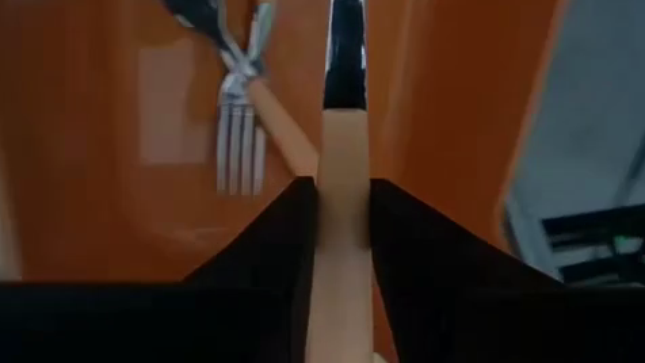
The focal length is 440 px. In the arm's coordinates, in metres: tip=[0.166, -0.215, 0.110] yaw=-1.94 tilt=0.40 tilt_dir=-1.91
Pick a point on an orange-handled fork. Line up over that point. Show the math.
Orange-handled fork: pixel (343, 91)
Going straight down, the gripper lands at: (231, 87)
Gap right in the image ~ -0.001 m
Gap up in the image ~ 0.028 m
Image right, in the arm's axes = (cos(yaw), sin(yaw)) = (cos(-1.94), sin(-1.94)) = (-0.361, -0.933)
Image up, in the arm's axes = (-sin(yaw), cos(yaw)) = (0.933, -0.361)
Move = gap right * image right + gap up * image up = -0.001 * (-0.361, -0.933) + 0.028 * (0.933, -0.361) = (0.026, -0.009) m
Target = tip + move = (0.166, -0.215) + (0.026, -0.009) = (0.192, -0.224) m
Distance to move = sqrt(0.026**2 + (-0.009)**2) = 0.028 m
Lined up to begin with (within 0.02 m)? 0.028 >= 0.02, so no
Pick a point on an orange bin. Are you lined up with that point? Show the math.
Orange bin: pixel (481, 79)
Going straight down, the gripper lands at: (231, 87)
Gap right in the image ~ 0.114 m
Gap up in the image ~ 0.003 m
Image right, in the arm's axes = (cos(yaw), sin(yaw)) = (cos(-1.94), sin(-1.94)) = (-0.361, -0.933)
Image up, in the arm's axes = (-sin(yaw), cos(yaw)) = (0.933, -0.361)
Move = gap right * image right + gap up * image up = 0.114 * (-0.361, -0.933) + 0.003 * (0.933, -0.361) = (-0.038, -0.107) m
Target = tip + move = (0.166, -0.215) + (-0.038, -0.107) = (0.128, -0.322) m
Distance to move = sqrt((-0.038)**2 + (-0.107)**2) = 0.114 m
Lined up (within 0.02 m)? 0.114 >= 0.02, so no
